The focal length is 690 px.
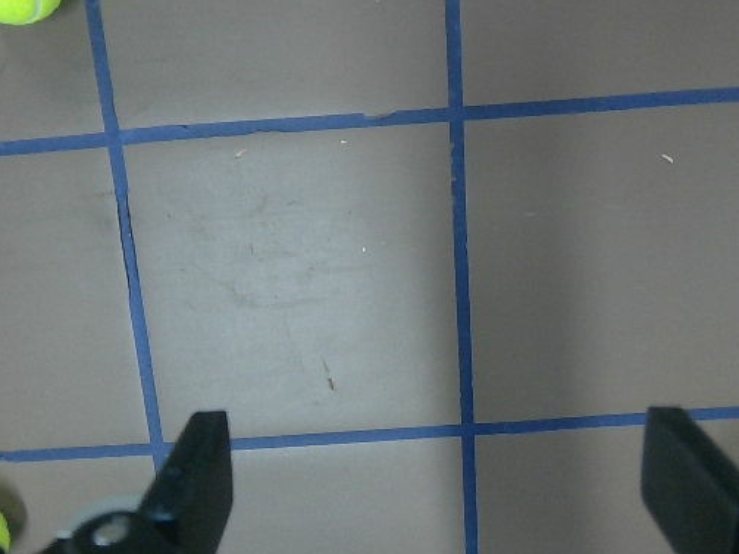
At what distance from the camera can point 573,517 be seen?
0.549m

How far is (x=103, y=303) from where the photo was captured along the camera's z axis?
511mm

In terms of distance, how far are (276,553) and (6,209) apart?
0.334 metres

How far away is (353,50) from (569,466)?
0.353 meters

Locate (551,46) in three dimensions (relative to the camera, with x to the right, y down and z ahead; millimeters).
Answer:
(124, -157, 459)

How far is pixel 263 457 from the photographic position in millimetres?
540

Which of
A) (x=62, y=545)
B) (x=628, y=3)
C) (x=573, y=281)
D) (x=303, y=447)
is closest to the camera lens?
(x=62, y=545)

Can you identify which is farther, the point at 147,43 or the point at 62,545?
the point at 147,43

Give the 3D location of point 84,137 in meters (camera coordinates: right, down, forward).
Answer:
(-0.199, -0.097, 0.481)

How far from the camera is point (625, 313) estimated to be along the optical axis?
50.6 centimetres

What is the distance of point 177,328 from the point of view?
0.515m

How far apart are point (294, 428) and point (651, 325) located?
28.0 centimetres

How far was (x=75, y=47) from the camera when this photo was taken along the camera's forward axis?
465 mm

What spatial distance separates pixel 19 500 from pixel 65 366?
12.2 cm

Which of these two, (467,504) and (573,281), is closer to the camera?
(573,281)

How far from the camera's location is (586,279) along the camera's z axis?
19.67 inches

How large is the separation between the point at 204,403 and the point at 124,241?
13.6cm

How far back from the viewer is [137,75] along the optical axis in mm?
469

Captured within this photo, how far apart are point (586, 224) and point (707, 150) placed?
0.097 m

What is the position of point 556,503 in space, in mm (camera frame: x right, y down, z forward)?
(148, 179, 546)

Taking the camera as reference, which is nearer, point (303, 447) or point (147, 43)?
point (147, 43)

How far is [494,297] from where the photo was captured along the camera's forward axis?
50.4 centimetres

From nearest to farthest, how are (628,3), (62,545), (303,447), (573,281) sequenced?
(62,545)
(628,3)
(573,281)
(303,447)
